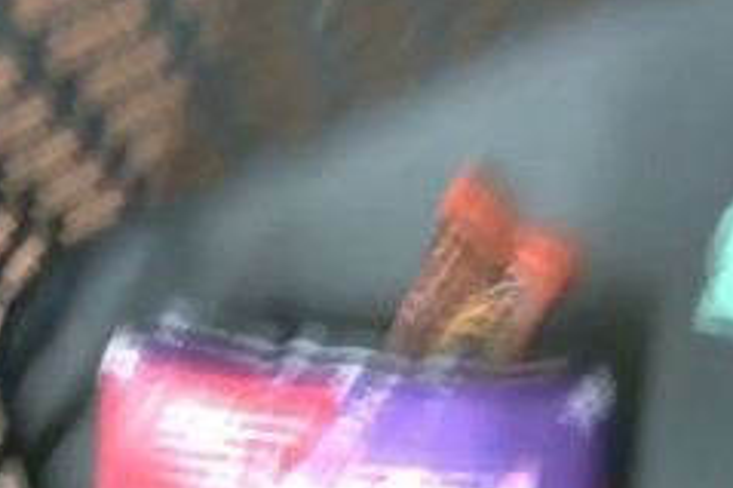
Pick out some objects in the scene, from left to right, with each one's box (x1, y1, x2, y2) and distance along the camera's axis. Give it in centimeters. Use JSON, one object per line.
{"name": "brown orange object", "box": [390, 169, 518, 356], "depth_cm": 32.9}
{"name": "brown orange object", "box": [429, 227, 580, 362], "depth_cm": 31.4}

